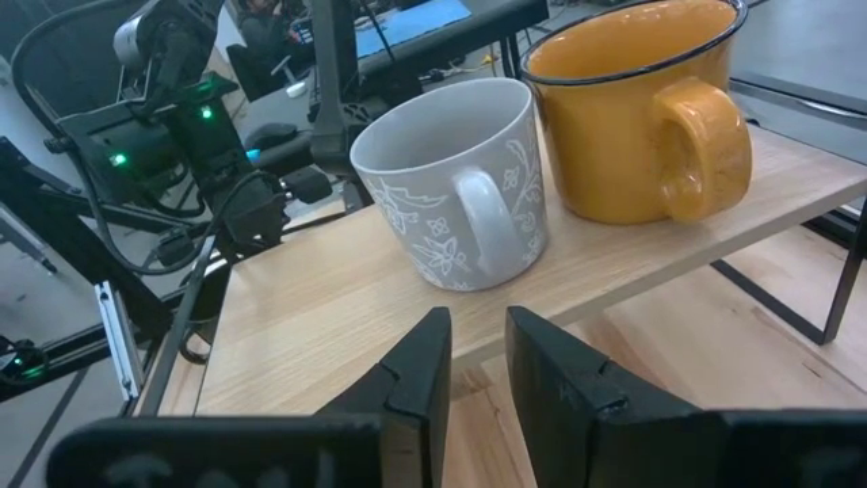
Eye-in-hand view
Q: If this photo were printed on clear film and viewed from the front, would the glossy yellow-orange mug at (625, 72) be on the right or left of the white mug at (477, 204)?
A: Right
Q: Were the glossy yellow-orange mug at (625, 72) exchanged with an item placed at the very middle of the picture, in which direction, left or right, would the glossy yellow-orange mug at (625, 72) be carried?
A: Left
